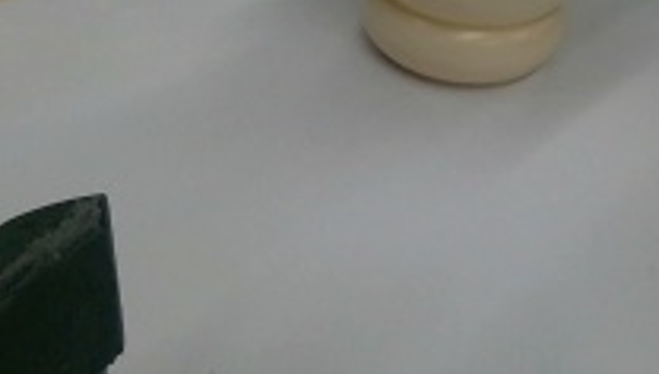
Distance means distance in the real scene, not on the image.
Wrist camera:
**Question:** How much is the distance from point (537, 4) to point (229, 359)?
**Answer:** Around 19.8 cm, point to point.

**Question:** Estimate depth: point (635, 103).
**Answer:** About 32.6 cm from the camera.

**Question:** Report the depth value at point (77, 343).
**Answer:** 7.9 cm or so.

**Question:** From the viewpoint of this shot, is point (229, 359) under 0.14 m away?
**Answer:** Nope.

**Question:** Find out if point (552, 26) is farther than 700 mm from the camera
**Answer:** Nope.

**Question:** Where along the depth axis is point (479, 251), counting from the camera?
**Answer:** Roughly 25.7 cm from the viewpoint.

